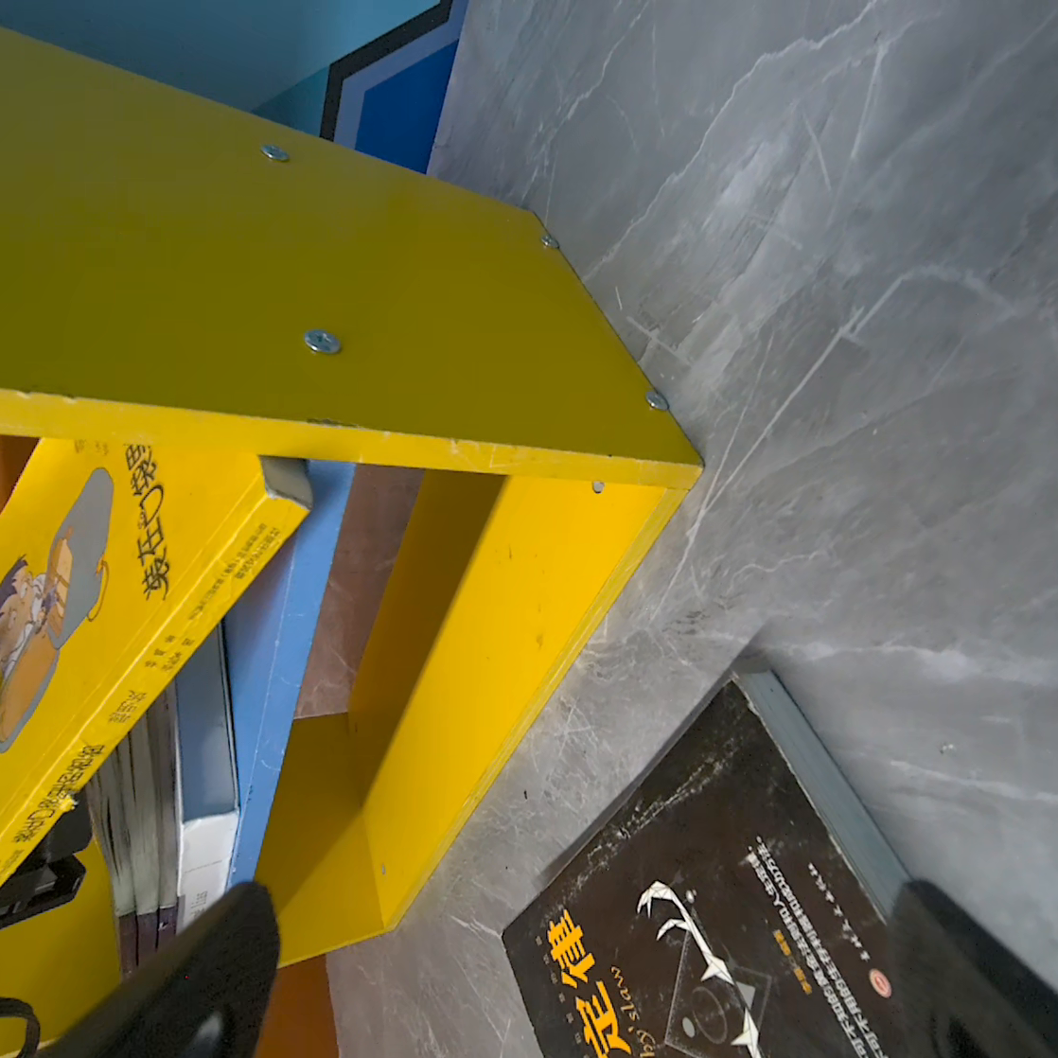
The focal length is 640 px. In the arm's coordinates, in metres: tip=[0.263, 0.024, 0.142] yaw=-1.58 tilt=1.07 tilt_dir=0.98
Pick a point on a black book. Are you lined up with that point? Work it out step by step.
Black book: pixel (724, 935)
Going straight down, the gripper lands at: (990, 765)
Offset right in the picture ~ -0.080 m
Offset up in the picture ~ -0.071 m
Picture right, in the arm's axes = (cos(yaw), sin(yaw)) = (cos(-1.58), sin(-1.58)) = (-0.009, -1.000)
Picture up, in the arm's axes = (-sin(yaw), cos(yaw)) = (1.000, -0.009)
Move = offset right * picture right + offset up * picture up = -0.080 * (-0.009, -1.000) + (-0.071) * (1.000, -0.009) = (-0.070, 0.081) m
New position = tip + move = (0.263, 0.024) + (-0.070, 0.081) = (0.193, 0.105) m
Distance to move = sqrt((-0.070)**2 + 0.081**2) = 0.107 m
Lined up (within 0.02 m)? 0.107 >= 0.02, so no
